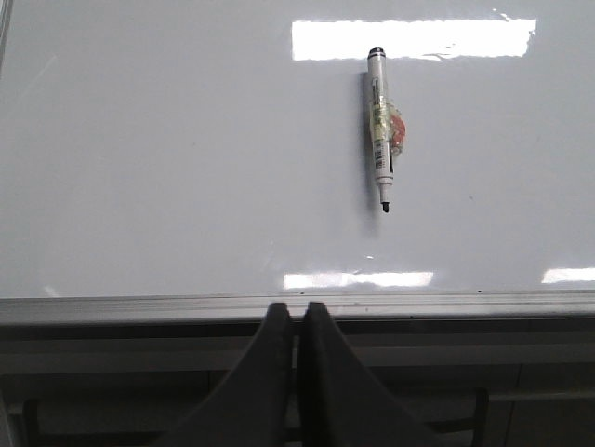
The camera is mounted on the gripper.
What distance along the pointing axis separates the jaws from the whiteboard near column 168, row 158? Tell me briefly.
25.5 cm along the approach axis.
The whiteboard: left or right of the hand? Tell me briefly.
Going by the photo, left.
Is the marker leftward or rightward of the gripper? Answer in a sentence.
The answer is right.
What is the distance between the camera and the marker? Tell me briefly.
Roughly 35.6 cm from the viewpoint.
